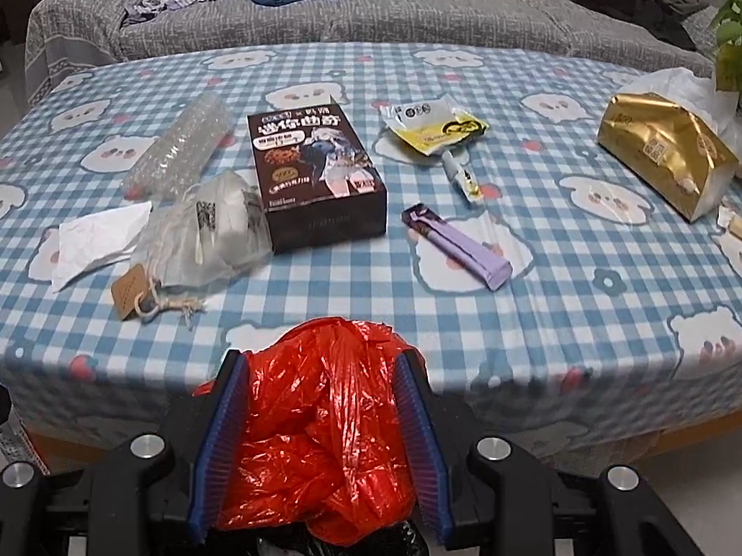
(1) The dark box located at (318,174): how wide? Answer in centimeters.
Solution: It's about 8.9 cm across.
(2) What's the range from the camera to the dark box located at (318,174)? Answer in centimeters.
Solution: The dark box located at (318,174) sits about 33.2 cm away.
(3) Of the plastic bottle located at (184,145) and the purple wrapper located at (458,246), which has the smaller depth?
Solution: The purple wrapper is closer to the camera.
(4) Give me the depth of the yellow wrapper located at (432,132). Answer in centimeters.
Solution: Close to 44.2 cm.
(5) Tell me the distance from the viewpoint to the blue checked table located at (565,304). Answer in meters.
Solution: The camera is 0.292 m from the blue checked table located at (565,304).
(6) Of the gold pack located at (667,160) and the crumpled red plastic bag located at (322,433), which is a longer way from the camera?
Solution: Farther: the gold pack
